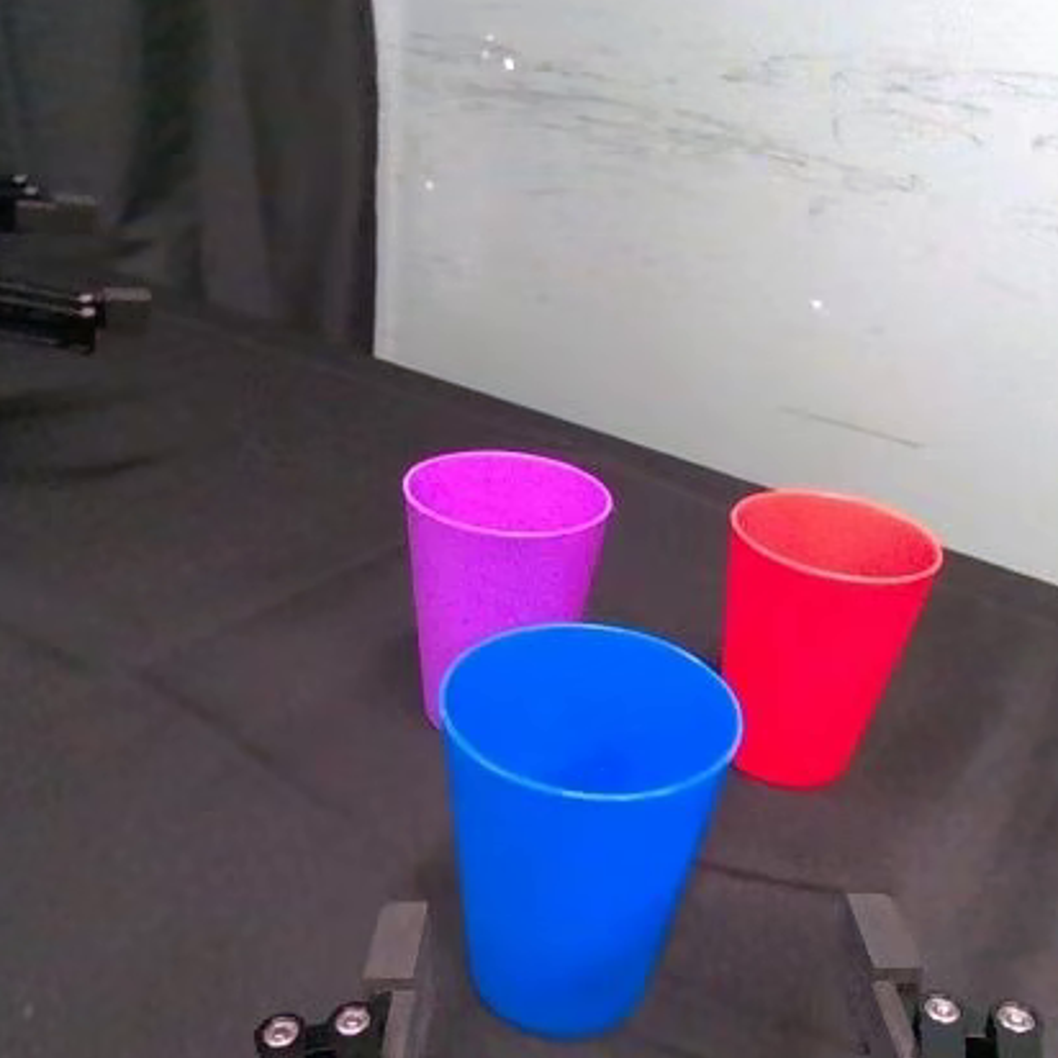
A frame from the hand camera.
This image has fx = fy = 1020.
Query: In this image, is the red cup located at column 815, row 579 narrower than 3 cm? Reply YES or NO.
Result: NO
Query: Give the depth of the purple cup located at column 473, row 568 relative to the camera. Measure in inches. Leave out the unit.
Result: 11.4
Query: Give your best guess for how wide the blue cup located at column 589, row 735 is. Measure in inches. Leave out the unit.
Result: 2.0
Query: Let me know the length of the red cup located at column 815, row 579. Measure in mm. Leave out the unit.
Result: 94
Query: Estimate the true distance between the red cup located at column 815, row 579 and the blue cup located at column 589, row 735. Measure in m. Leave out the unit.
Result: 0.080
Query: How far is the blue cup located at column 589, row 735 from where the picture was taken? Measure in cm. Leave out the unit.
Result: 25.3
